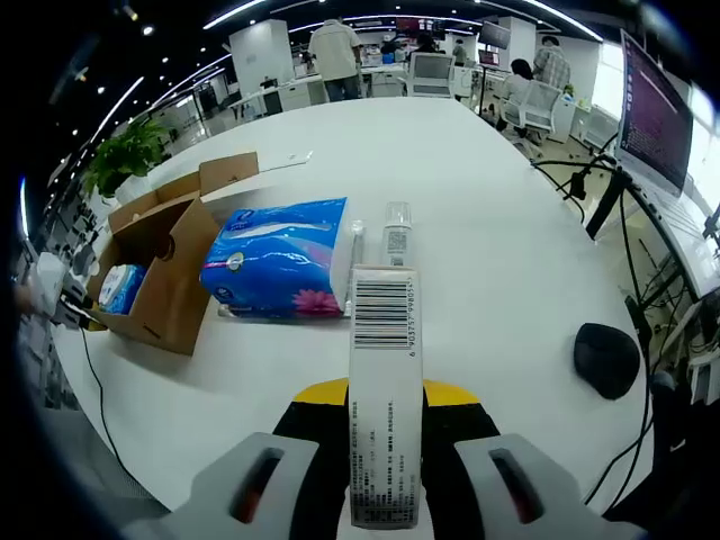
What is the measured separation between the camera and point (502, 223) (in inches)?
10.34

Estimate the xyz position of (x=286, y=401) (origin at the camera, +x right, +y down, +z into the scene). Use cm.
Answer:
(-7.2, 9.9, 15.9)

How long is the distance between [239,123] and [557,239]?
5.119m

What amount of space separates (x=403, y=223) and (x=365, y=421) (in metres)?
0.181

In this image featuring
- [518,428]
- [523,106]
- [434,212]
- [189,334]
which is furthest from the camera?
[523,106]

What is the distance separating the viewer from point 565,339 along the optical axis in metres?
0.167

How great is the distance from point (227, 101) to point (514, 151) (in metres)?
5.990

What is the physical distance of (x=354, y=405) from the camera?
8.1 centimetres

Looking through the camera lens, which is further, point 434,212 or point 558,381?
point 434,212

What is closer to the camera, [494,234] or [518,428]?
[518,428]

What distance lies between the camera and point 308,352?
18.4cm

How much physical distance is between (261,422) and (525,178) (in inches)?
19.30

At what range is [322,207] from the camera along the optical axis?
204 millimetres

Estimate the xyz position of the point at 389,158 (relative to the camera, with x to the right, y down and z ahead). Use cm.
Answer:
(2.0, -20.3, 37.8)

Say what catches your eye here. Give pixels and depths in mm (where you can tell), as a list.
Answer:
- small clear bottle (396, 239)
- blue tissue pack (276, 268): 166 mm
- black mouse (608, 358)
- monitor (664, 107)
- wipes (116, 287)
- thin tube (358, 242): 250 mm

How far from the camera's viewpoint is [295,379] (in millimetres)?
170

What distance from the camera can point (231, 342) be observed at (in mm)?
190

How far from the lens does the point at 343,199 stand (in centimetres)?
21.0
